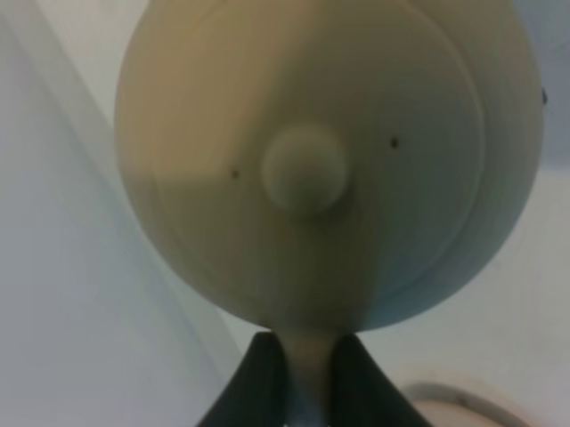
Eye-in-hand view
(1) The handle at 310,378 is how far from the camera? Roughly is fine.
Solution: 10 cm
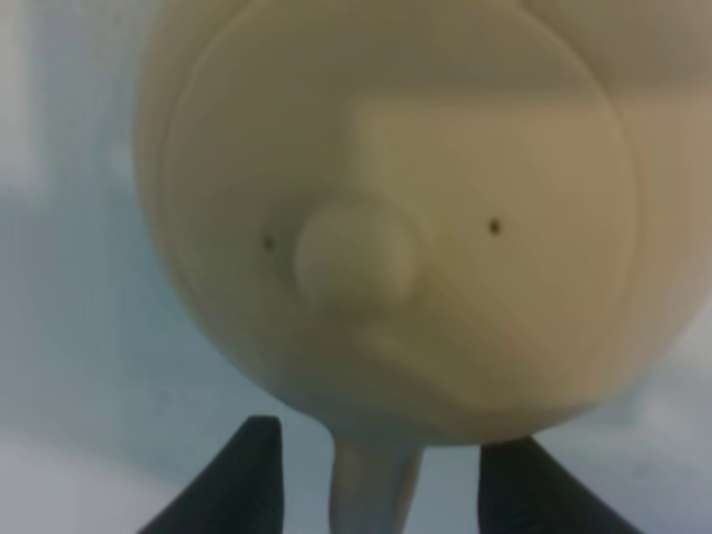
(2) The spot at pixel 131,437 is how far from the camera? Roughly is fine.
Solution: 20 cm
